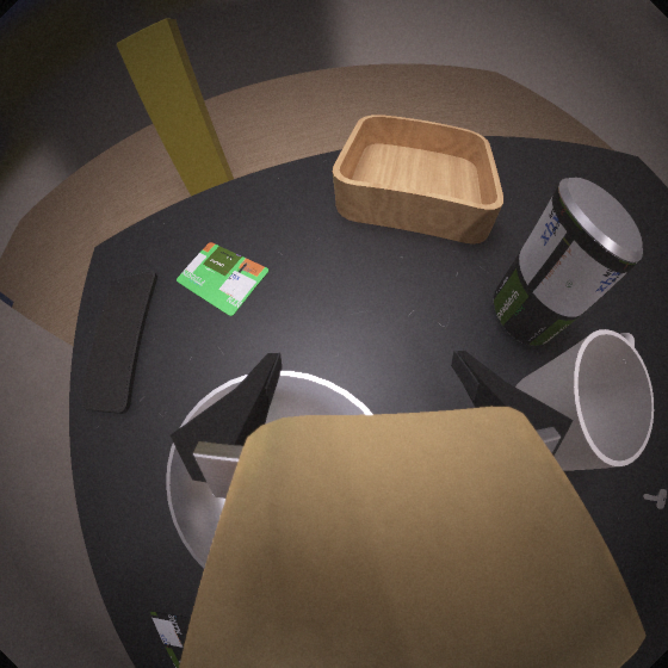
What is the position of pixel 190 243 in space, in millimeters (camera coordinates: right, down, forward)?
(-155, -97, 273)

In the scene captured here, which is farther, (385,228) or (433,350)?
(385,228)

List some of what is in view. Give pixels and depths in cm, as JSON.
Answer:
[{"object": "can", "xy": [567, 263], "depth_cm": 11.8}, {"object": "tray", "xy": [420, 168], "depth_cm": 29.1}, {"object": "card", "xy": [222, 277], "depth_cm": 24.6}, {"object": "mug", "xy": [601, 397], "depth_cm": 14.1}]

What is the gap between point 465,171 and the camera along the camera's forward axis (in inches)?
11.33

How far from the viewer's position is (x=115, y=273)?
0.890ft

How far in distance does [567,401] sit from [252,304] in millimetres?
231

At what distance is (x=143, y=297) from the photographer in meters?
0.238

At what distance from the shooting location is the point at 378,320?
0.216 meters

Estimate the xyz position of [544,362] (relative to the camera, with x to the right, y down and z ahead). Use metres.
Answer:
(0.171, 0.023, 0.188)

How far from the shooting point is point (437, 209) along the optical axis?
0.218 meters

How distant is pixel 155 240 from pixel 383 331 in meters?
0.283

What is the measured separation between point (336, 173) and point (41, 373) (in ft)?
2.107

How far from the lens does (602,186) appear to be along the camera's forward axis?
0.288 metres

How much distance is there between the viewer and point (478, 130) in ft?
5.919

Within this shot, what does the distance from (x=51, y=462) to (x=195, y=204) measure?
540 mm

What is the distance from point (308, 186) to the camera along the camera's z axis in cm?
29.2

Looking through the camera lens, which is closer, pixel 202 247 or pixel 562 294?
pixel 562 294

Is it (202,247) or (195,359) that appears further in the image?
(202,247)
